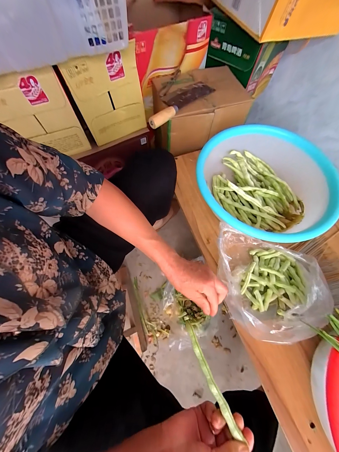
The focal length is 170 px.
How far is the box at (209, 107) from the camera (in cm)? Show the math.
Endpoints: (153, 101), (253, 101)
Physical size ≈ 36.9 cm
Size in pixels = 253 − 153 = 100 px
Distance from the camera = focal length × physical size ÷ size in pixels = 170 × 36.9 ÷ 100 = 62.7 cm
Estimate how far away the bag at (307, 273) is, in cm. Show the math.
Endpoints: (221, 222), (316, 334)
Physical size ≈ 35.0 cm
Size in pixels = √((316 − 221)² + (334 − 222)²) = 147 px
Distance from the camera = focal length × physical size ÷ size in pixels = 170 × 35.0 ÷ 147 = 40.5 cm
